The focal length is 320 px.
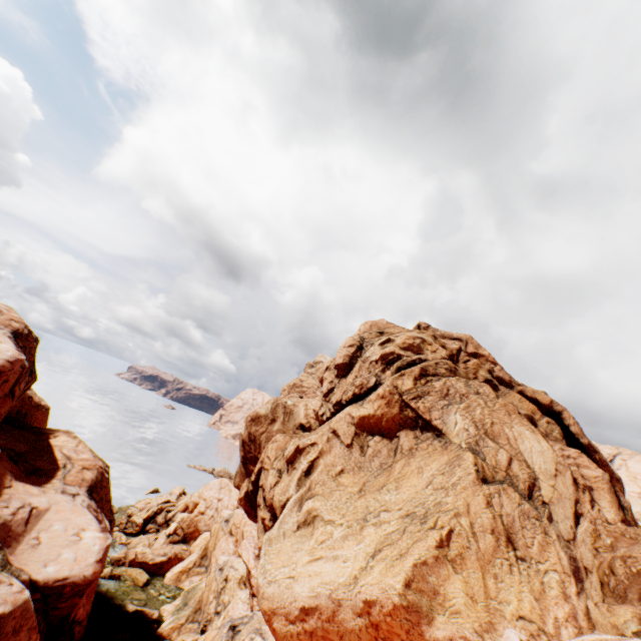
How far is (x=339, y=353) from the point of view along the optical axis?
29.7m

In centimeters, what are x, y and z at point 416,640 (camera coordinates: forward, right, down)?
(1455, 434, 1453)

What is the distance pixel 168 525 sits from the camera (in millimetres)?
49438

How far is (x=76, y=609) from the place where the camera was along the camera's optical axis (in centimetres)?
1991

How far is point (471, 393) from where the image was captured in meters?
25.8

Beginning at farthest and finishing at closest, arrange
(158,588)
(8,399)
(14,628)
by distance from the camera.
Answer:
1. (158,588)
2. (8,399)
3. (14,628)

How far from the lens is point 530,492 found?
68.5 ft

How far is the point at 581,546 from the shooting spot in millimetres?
19750

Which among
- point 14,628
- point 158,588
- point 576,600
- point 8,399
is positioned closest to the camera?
point 14,628

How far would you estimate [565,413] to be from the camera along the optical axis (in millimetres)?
30922

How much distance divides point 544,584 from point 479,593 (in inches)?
155

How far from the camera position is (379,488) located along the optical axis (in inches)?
822

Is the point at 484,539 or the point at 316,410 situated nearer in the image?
the point at 484,539

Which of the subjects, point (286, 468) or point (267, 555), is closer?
point (267, 555)

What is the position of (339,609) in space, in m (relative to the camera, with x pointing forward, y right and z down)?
(15.36, 0.89, 13.85)

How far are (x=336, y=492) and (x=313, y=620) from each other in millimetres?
6569

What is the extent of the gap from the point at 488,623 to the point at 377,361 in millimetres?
16817

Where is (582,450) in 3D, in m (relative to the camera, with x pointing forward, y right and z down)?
(29.69, 24.26, 12.01)

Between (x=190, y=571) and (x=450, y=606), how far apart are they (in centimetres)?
3830

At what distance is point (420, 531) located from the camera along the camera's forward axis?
17.5 m

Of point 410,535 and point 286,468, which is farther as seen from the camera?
point 286,468

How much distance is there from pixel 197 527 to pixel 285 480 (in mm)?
32047

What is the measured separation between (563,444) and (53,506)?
39994 mm
